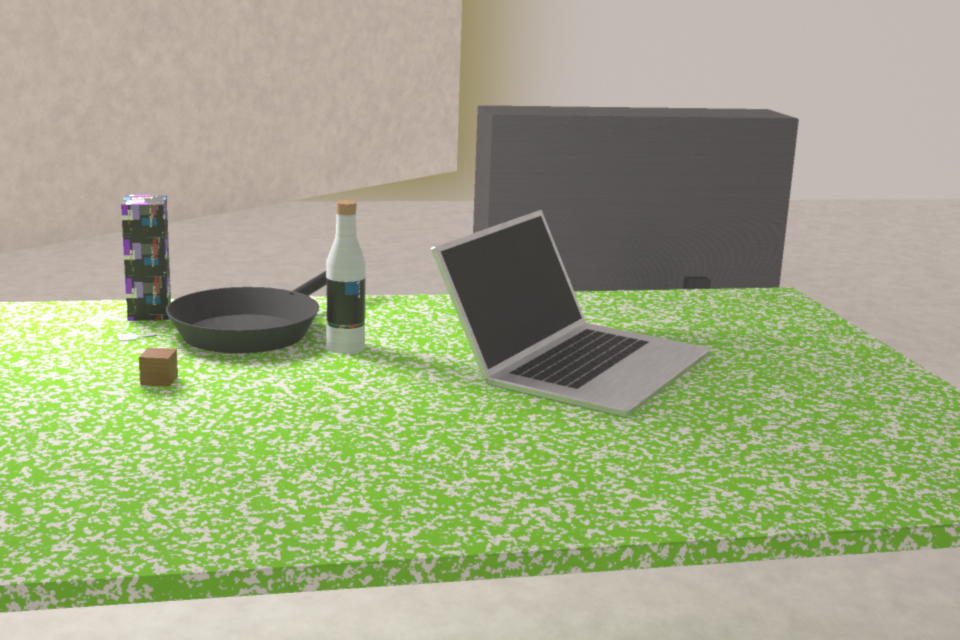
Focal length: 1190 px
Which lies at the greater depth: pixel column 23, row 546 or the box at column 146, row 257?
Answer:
Farther: the box at column 146, row 257
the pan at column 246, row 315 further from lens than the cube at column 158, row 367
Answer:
Yes
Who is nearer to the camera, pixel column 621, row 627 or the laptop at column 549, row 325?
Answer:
Looks like the laptop at column 549, row 325.
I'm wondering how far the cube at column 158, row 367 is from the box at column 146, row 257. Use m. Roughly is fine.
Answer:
I get 0.3 m.
